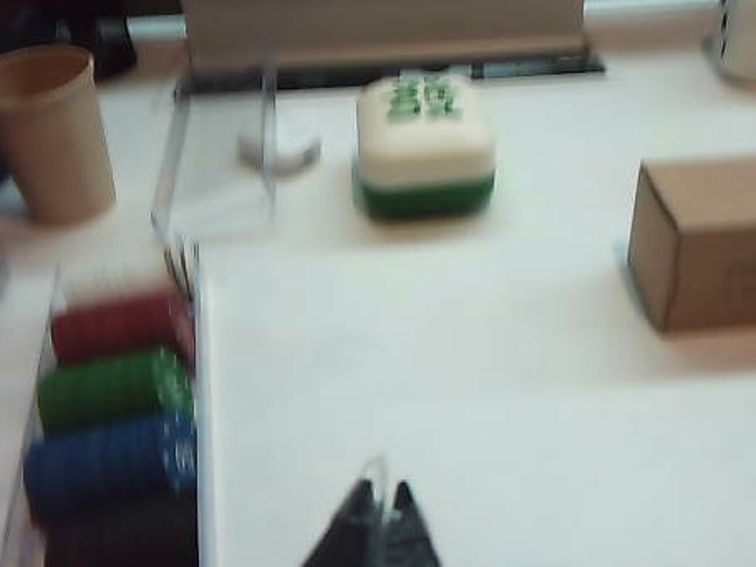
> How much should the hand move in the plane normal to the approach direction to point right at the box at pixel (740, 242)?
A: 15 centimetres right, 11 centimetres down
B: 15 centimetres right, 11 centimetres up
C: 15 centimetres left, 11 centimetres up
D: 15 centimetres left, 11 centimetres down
A: 15 centimetres right, 11 centimetres down
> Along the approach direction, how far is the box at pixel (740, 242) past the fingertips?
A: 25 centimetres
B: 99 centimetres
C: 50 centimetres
A: 25 centimetres
